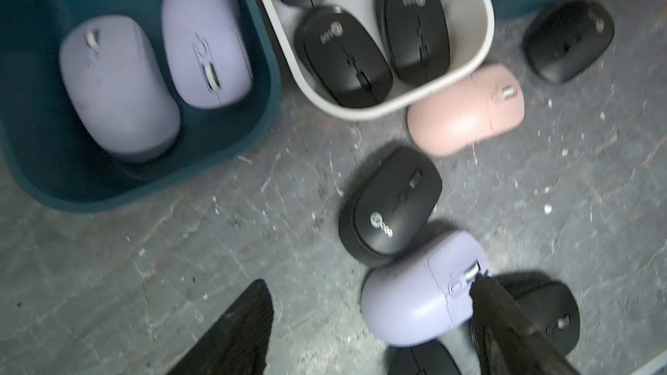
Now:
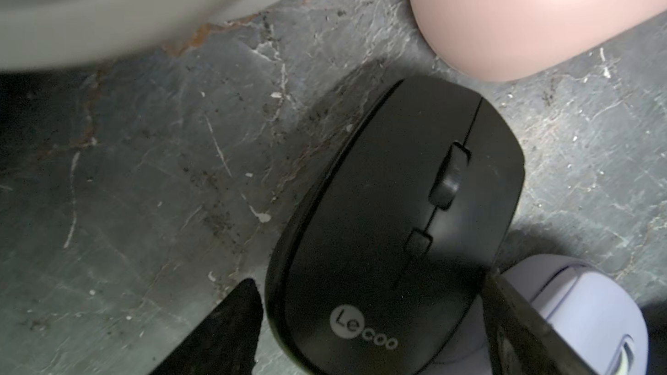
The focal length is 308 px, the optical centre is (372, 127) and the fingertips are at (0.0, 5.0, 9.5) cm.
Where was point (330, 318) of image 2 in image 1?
[370, 218]
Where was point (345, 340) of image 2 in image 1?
[375, 228]
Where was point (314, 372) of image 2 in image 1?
[361, 241]
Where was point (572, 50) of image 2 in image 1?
[457, 147]
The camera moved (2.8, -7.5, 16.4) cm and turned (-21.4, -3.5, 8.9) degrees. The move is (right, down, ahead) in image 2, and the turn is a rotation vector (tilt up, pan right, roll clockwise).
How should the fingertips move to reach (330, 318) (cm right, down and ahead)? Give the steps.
Same point in image 1: (370, 218)
Lens distortion: small
Without the rotation = (370, 218) rotated by (21.4, 3.5, -8.9) degrees = (394, 99)
Parallax in y = 99 − 318 = -219 px
Pixels from centre = 99 − 127 = -28 px
Depth = (focal length × move down − pixels from centre × move ahead) / parallax = (308 × (-7.5) − (-28) × 16.4) / (-219) = (-2310 − (-459.2)) / (-219) = -1850.8 / (-219) = 8.5 cm
Right of the camera ≈ -1.2 cm
Down from the camera ≈ 4.9 cm
From the fingertips = (right, down, depth) − fingertips = (-1.2, 4.9, 8.5) − (0.0, 5.0, 9.5) = (-1.2, -0.1, -1.0) cm
Is that point where the fingertips would close? yes
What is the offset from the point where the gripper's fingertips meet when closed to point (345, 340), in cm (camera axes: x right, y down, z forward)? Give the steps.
Same point in image 1: (375, 228)
Lens distortion: small
Without the rotation = (375, 228) rotated by (21.4, 3.5, -8.9) degrees = (400, 107)
Parallax in y = 107 − 340 = -233 px
Pixels from centre = 107 − 127 = -20 px
Depth = (focal length × move down − pixels from centre × move ahead) / parallax = (308 × (-7.5) − (-20) × 16.4) / (-233) = (-2310 − (-328)) / (-233) = -1982 / (-233) = 8.5 cm
Right of the camera ≈ -0.8 cm
Down from the camera ≈ 5.5 cm
From the fingertips = (right, down, depth) − fingertips = (-0.8, 5.5, 8.5) − (0.0, 5.0, 9.5) = (-0.8, 0.5, -1.0) cm
Is that point where the fingertips would close? yes
